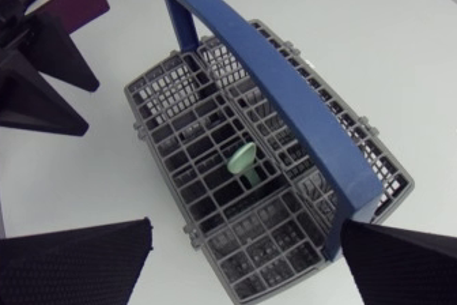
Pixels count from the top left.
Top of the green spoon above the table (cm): 14.9
